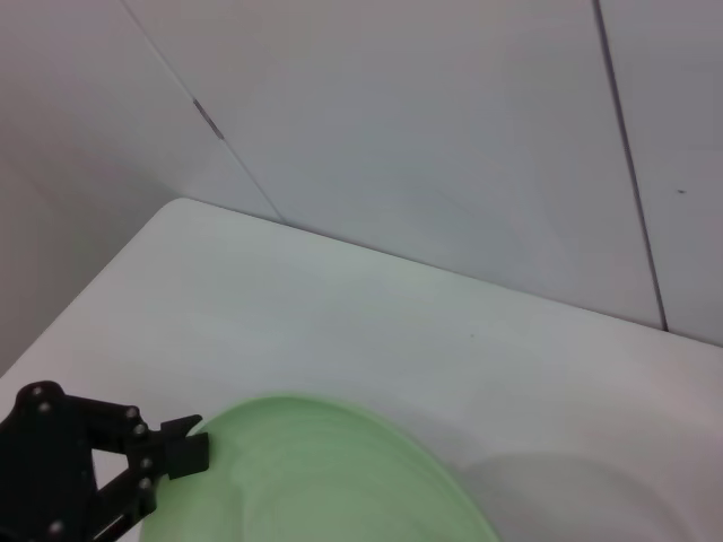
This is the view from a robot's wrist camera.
How much distance separates the camera from the spot at [610, 95]? Approximately 31.8 cm.
Is the distance from the camera to the spot at [590, 190] smaller than the distance from the camera to the spot at [121, 121]? Yes.
Pick the nearer of the spot at [163, 360] and the spot at [530, 280]. The spot at [530, 280].
The spot at [253, 50] is how far from the camera? Approximately 46.0 cm.
Distance of the spot at [399, 77] from the lens? Approximately 39.4 cm.
